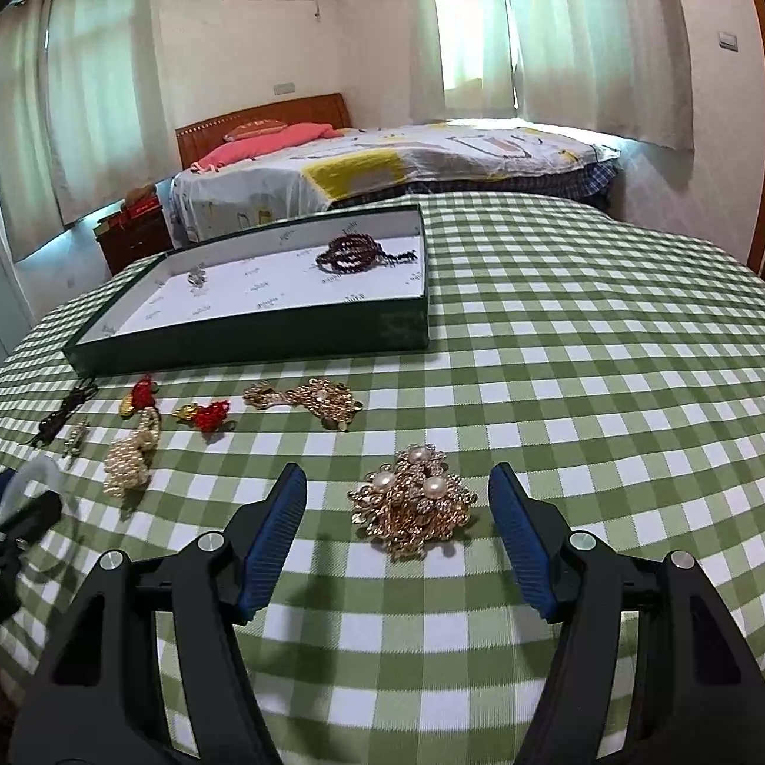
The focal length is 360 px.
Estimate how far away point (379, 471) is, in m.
0.144
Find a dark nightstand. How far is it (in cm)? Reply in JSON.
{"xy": [138, 237], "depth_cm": 163.6}
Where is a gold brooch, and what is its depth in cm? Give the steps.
Location: (413, 503)
Edge pixels: (370, 536), (451, 473)
Size in pixels = √((451 - 370)² + (536 - 473)²) = 103 px
True size ≈ 3.9 cm
Distance = focal length × true size / size in pixels = 360 × 3.9 / 103 = 13.6 cm
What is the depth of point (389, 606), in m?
0.109
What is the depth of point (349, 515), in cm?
14.0
